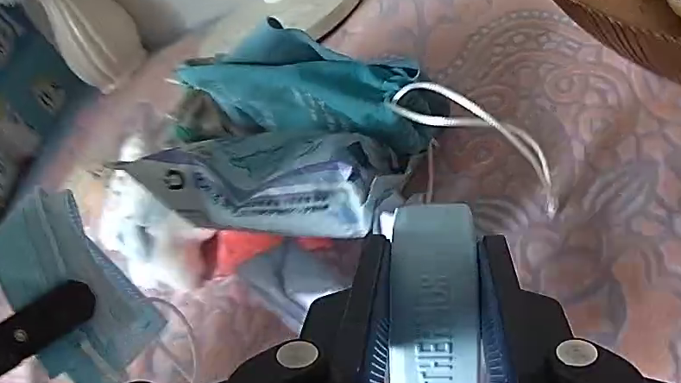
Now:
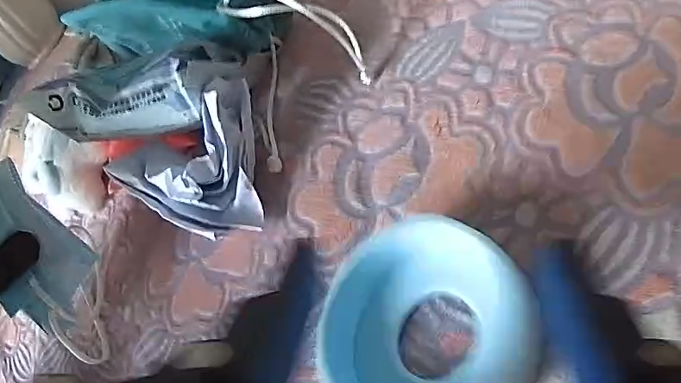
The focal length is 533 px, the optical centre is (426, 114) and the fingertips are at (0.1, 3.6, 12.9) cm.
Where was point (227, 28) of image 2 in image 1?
[391, 127]
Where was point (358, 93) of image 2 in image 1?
[538, 222]
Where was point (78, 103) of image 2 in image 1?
[207, 188]
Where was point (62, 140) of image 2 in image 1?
[164, 210]
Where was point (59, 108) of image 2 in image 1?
[179, 186]
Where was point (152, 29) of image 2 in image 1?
[281, 100]
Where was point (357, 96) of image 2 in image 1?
[537, 225]
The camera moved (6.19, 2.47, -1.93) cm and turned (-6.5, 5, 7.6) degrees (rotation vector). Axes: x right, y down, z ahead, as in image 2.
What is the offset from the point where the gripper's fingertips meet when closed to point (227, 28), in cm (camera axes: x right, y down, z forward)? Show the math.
In image 1: (391, 127)
Lens distortion: too large to triangulate
Estimated depth ≈ 24.6 cm
Right of the camera ≈ -9.7 cm
Down from the camera ≈ -4.2 cm
Offset = (right, down, depth) − fingertips = (-9.7, -4.2, 24.6) − (0.1, 3.6, 12.9) = (-9.8, -7.8, 11.7) cm
Between the fingers? no
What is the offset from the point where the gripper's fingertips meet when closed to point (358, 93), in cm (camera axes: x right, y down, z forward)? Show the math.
In image 1: (538, 222)
Lens distortion: small
With the camera's turn undone = (538, 222) rotated by (6.5, -5, -7.6) degrees = (498, 147)
Parallax in x = 498 − 358 = 140 px
Pixels from centre = 498 − 426 = 72 px
Depth = (focal length × move right − pixels from centre × move ahead) ÷ parallax = (533 × 6.19 − 72 × (-1.93)) ÷ 140 = (3299.27 − (-138.96)) ÷ 140 = 3438.23 ÷ 140 = 24.6 cm
Right of the camera = (x − centre x) × depth ÷ focal length = (358 − 426) × 24.6 ÷ 533 = -3.1 cm
Down from the camera = (y − centre y) × depth ÷ focal length = (93 − 114) × 24.6 ÷ 533 = -1.0 cm
Offset = (right, down, depth) − fingertips = (-3.1, -1.0, 24.6) − (0.1, 3.6, 12.9) = (-3.2, -4.6, 11.7) cm
Between the fingers? no
